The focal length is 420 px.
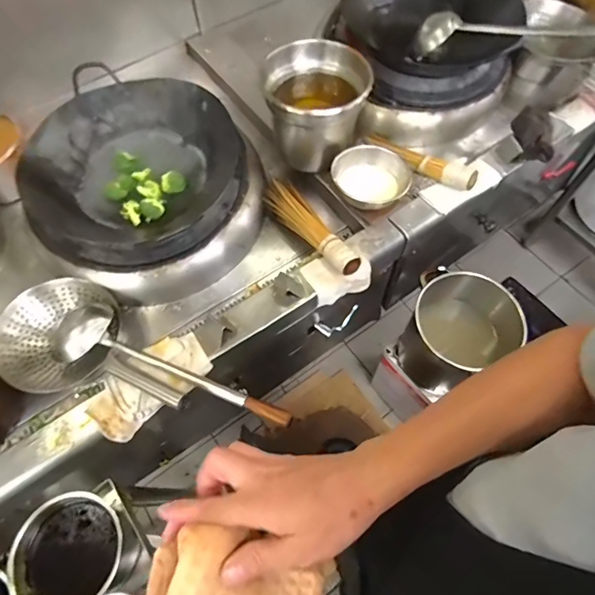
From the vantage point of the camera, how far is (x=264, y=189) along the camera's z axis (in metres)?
0.970

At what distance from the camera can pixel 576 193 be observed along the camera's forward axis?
1.588m

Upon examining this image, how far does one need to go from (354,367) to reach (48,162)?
44.32 inches

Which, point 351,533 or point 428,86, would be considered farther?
point 428,86

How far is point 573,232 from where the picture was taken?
1514 millimetres

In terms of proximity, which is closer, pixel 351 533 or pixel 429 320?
pixel 351 533

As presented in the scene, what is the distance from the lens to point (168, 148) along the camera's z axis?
946mm

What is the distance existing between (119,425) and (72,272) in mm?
342

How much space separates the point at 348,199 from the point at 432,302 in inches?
15.94

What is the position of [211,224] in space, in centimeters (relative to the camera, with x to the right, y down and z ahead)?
(-18.1, -15.4, 88.5)

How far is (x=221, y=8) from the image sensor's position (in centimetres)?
119.9

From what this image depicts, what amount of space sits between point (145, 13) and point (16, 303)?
2.843 feet

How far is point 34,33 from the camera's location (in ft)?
3.396

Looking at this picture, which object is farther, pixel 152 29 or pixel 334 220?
pixel 152 29

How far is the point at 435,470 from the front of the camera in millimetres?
346

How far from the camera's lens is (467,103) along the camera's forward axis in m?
1.022

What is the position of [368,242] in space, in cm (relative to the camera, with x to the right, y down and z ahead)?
(15.9, -12.3, 93.1)

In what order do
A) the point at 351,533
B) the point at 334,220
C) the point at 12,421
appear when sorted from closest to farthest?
1. the point at 351,533
2. the point at 12,421
3. the point at 334,220

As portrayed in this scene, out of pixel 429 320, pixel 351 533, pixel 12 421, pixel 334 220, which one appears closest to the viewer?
pixel 351 533

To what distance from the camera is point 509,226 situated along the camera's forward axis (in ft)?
5.677

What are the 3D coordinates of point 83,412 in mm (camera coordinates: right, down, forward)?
(-392, 212, 769)

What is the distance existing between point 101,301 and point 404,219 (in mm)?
667

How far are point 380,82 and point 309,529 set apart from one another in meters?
1.006
